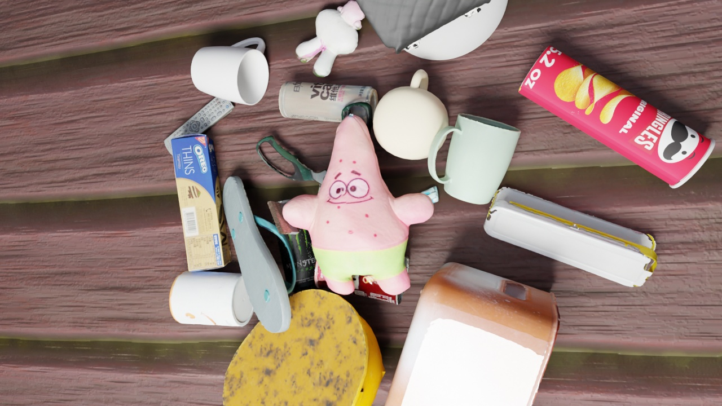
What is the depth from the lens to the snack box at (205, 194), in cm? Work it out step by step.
Opposite edges: (191, 135), (210, 270)
Actual size parallel to the image plane: about 21.2 cm
Size in pixels = sqrt((210 - 191)^2 + (270 - 135)^2) = 136 px
Focal length: about 520 px
Distance = focal length * actual size / size in pixels = 520 * 21.2 / 136 = 81.1 cm
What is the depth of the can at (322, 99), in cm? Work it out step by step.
Opposite edges: (278, 98), (376, 105)
Actual size parallel to the image plane: about 14.2 cm
Size in pixels = sqrt((376 - 278)^2 + (105 - 98)^2) = 98 px
Distance = focal length * actual size / size in pixels = 520 * 14.2 / 98 = 75.3 cm
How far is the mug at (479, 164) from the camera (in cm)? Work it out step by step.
Opposite edges: (484, 117), (454, 198)
Actual size parallel to the image plane: about 11.1 cm
Size in pixels = sqrt((484 - 454)^2 + (198 - 117)^2) = 86 px
Distance = focal length * actual size / size in pixels = 520 * 11.1 / 86 = 67.1 cm
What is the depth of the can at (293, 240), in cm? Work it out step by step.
Opposite edges: (284, 200), (305, 289)
Actual size parallel to the image plane: about 13.7 cm
Size in pixels = sqrt((305 - 284)^2 + (289 - 200)^2) = 91 px
Distance = focal length * actual size / size in pixels = 520 * 13.7 / 91 = 78.3 cm
